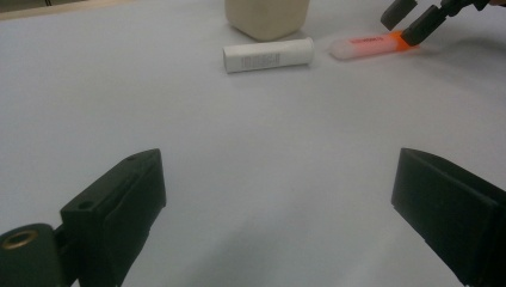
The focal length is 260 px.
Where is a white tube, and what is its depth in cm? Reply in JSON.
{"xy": [276, 54], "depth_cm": 24.8}
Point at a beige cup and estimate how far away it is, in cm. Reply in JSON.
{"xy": [267, 19], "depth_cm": 27.4}
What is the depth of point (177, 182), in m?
0.17
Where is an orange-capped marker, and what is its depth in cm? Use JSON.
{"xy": [368, 46], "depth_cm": 28.8}
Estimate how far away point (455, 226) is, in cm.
6.9
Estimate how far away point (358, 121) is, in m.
0.21
